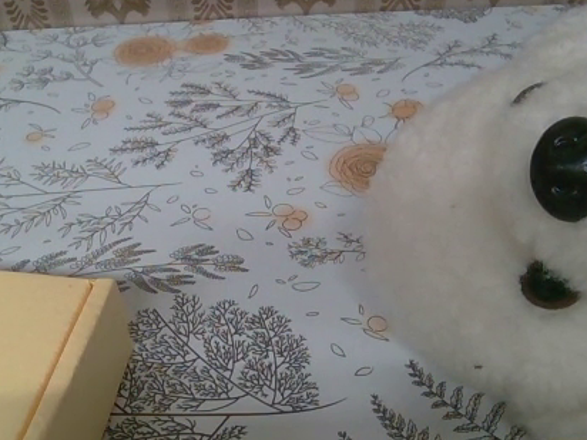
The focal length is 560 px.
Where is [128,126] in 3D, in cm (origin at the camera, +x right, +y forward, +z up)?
(-9.0, 30.3, 5.1)

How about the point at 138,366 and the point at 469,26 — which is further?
the point at 469,26

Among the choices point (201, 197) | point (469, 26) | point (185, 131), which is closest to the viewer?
point (201, 197)

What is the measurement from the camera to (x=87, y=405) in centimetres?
15.6

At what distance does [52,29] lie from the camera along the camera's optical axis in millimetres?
390

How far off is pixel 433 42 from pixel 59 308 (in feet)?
0.980

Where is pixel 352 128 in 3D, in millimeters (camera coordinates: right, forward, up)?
(31, 302, 48)

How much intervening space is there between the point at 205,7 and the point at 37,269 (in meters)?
0.274

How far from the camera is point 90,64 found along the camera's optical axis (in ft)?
1.157

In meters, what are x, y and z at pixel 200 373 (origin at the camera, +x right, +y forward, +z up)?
(-0.033, 0.193, -0.055)

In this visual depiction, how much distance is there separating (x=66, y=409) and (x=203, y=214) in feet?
0.408

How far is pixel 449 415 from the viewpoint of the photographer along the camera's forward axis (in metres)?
0.184

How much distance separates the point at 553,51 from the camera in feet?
0.559

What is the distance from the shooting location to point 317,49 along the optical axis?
0.365 m

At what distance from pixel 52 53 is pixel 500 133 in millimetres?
315

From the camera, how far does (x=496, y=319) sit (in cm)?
15.2

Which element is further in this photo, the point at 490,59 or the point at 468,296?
the point at 490,59

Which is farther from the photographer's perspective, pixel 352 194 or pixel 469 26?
pixel 469 26

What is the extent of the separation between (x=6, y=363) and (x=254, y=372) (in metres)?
0.082

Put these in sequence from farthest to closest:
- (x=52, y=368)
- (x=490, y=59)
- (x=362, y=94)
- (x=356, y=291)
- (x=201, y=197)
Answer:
(x=490, y=59), (x=362, y=94), (x=201, y=197), (x=356, y=291), (x=52, y=368)

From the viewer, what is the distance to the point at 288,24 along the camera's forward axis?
0.390m

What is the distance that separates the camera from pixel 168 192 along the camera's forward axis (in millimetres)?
263

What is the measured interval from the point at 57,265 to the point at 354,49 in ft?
0.760
